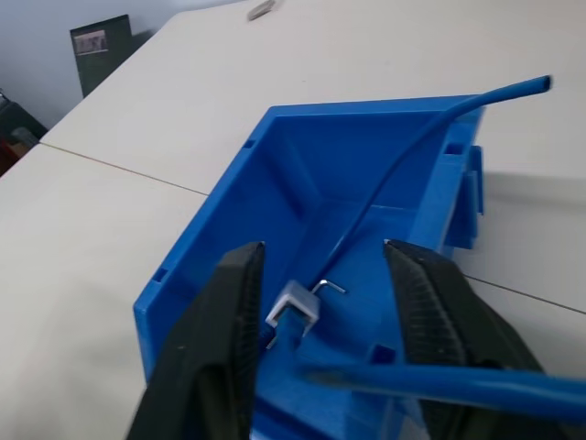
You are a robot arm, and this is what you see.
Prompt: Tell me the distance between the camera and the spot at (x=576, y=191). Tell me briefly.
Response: Roughly 20.4 cm.

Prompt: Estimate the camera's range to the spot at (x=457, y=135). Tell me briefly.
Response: Approximately 15.2 cm.

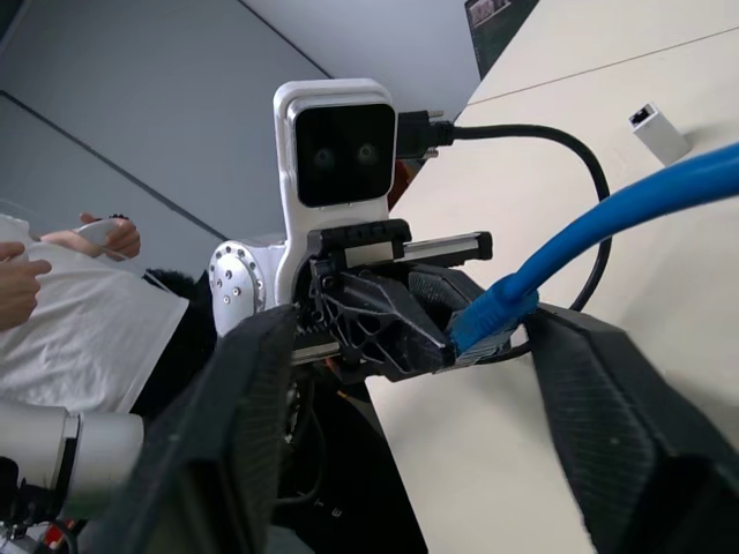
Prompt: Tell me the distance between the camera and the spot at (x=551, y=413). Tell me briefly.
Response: Roughly 8.6 cm.

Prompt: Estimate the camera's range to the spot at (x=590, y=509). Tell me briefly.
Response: Approximately 7.4 cm.

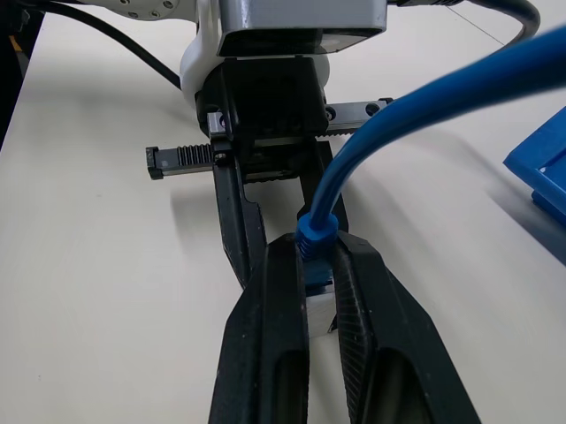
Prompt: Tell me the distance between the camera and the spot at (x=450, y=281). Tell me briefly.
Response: Roughly 16.3 cm.

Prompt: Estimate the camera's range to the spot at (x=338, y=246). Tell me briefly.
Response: Approximately 8.3 cm.

